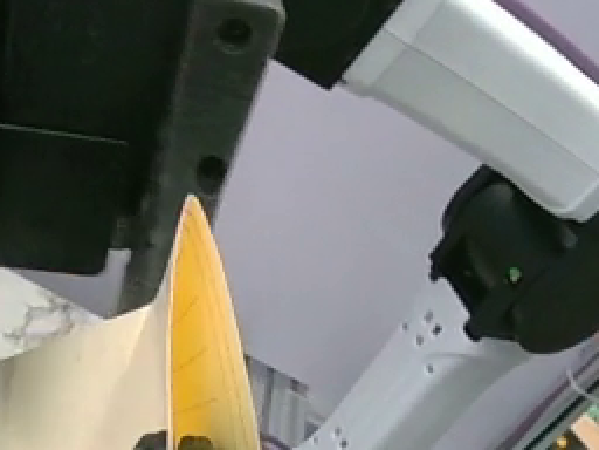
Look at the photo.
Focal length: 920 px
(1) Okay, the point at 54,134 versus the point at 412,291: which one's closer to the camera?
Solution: point at 54,134
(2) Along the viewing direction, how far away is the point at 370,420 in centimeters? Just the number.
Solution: 57.4
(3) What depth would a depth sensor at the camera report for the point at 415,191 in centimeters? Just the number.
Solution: 86.1
